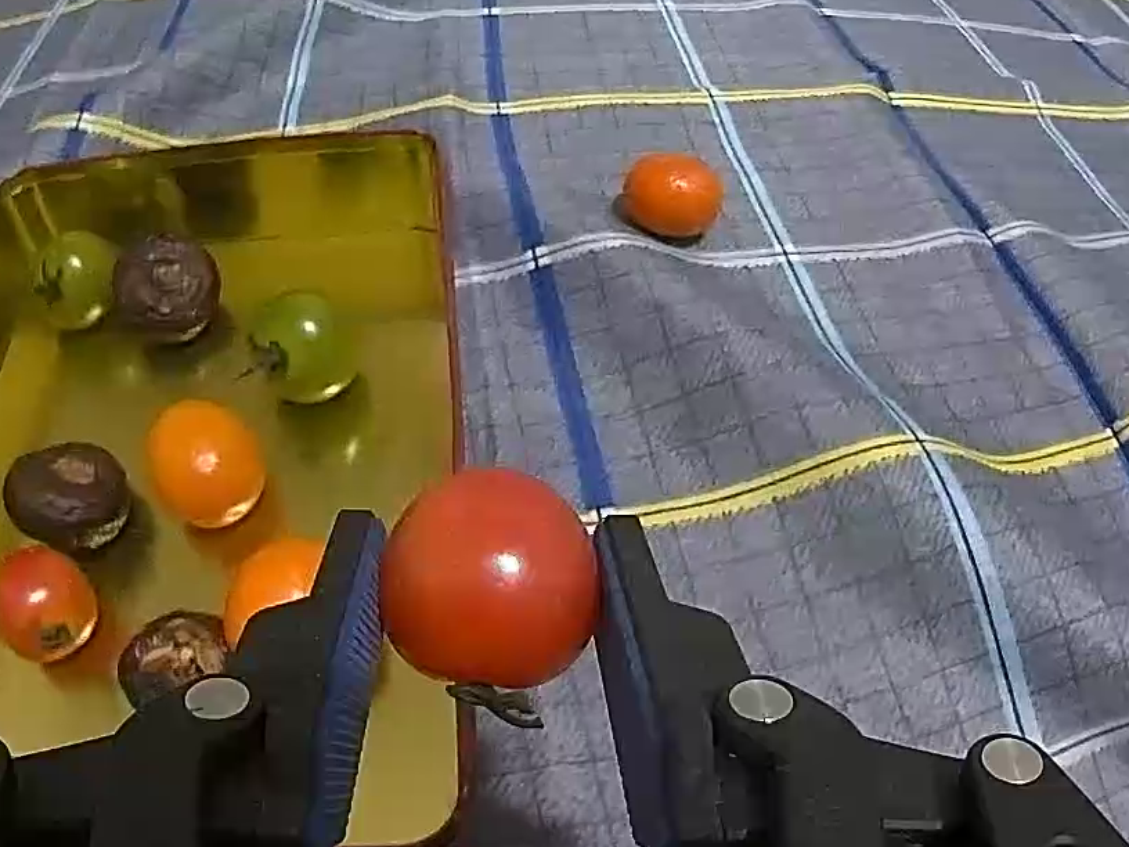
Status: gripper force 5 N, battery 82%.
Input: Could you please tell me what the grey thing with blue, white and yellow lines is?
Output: It is a plaid cloth.
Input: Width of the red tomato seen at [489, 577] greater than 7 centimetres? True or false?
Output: False
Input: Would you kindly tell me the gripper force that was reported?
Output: The reported gripper force is 5 N.
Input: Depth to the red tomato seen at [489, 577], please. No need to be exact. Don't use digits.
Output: Ten centimetres
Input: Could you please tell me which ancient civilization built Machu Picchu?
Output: Machu Picchu was built by the Inca.
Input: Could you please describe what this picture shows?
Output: A black gripper holds a round red tomato beside a yellow see-through tray of small green, orange, red and dark brown items, with another orange item lying on a grey plaid cloth.
